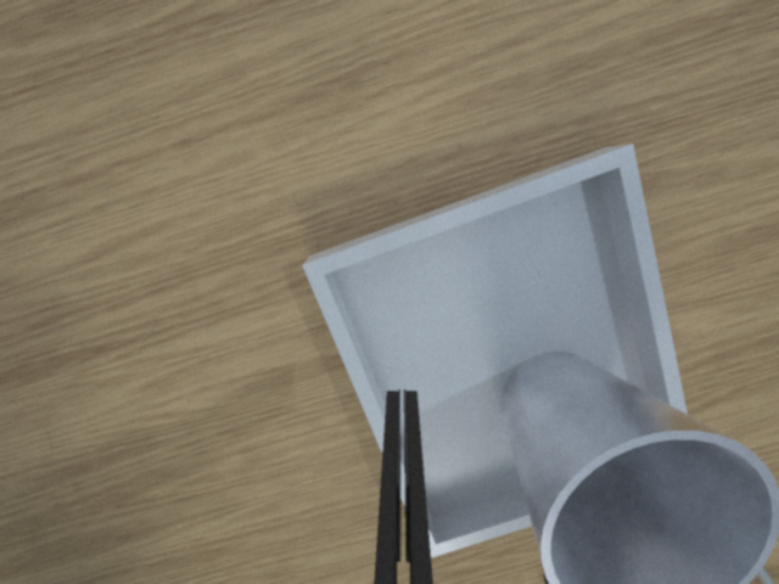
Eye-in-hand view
Lining my fingers up with the point at (20, 259) takes a sideways move of 0.173m to the left.
The horizontal offset in the image from the tool tip to the cup is 0.100m to the right.
I need to move sideways to line up with the tray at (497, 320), and the move is 0.046m to the right.
The sideways correction needed to align the end effector with the point at (448, 223) is 0.019m to the right.
The arm's lateral step to align the jaws with the point at (558, 127) is 0.067m to the right.
On the wrist cam picture, the point at (558, 127) is away from where the fingers aim, vertically, by 0.090m up.
Looking down the gripper's axis, the fingertips are behind the point at (20, 259) by 0.076m.
